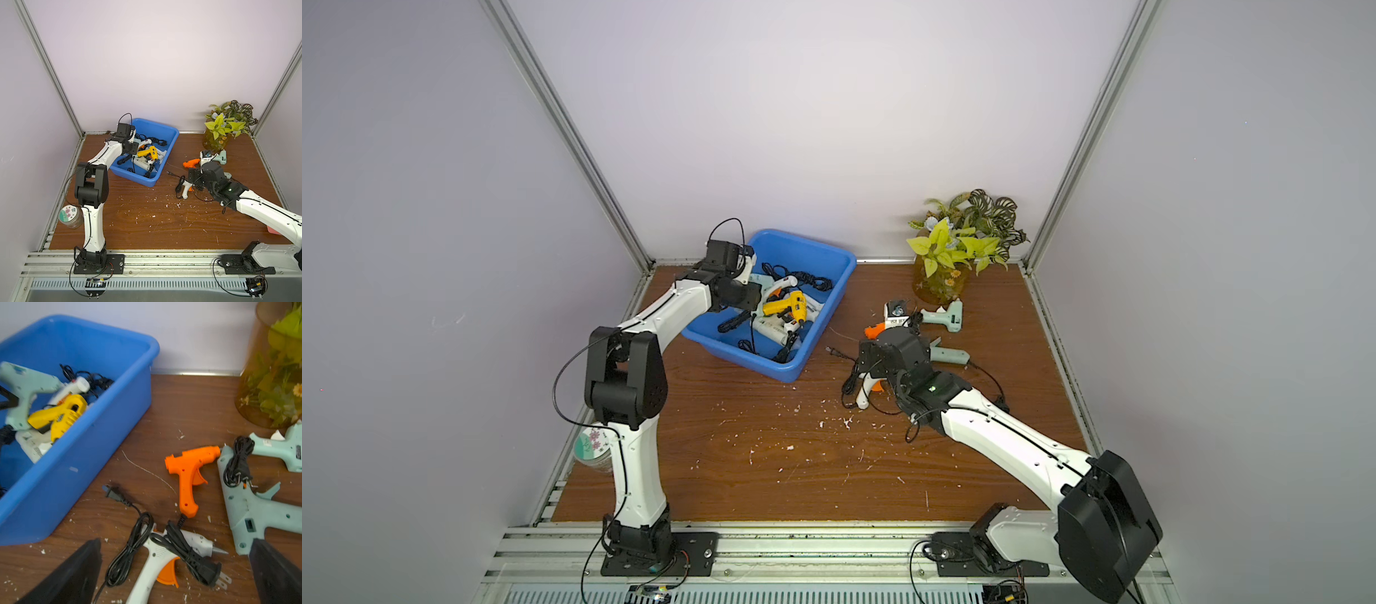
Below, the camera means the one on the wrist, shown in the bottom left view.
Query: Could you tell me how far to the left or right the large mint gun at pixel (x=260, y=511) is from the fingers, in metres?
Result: right 0.126 m
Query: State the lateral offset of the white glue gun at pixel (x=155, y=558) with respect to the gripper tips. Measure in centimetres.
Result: left 2.6 cm
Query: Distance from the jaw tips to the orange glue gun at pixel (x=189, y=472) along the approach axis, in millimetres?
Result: 192 mm
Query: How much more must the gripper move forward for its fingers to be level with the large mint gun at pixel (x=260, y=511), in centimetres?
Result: 12.6 cm
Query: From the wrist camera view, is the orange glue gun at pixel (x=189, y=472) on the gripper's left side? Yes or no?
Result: no
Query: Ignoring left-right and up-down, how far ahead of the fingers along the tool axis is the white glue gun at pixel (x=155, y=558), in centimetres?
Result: 9.1 cm
